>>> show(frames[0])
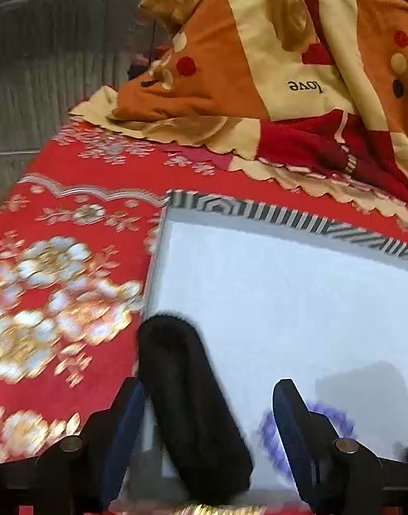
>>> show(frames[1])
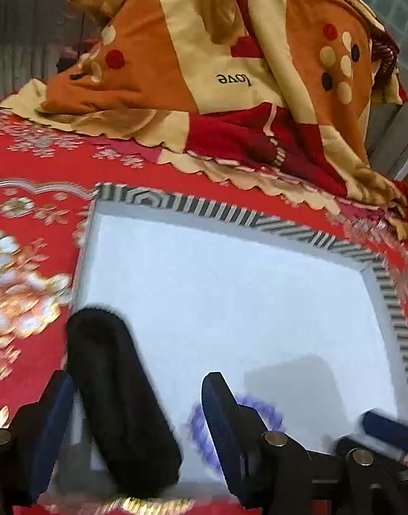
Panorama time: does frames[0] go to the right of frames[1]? no
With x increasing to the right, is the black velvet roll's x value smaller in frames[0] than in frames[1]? no
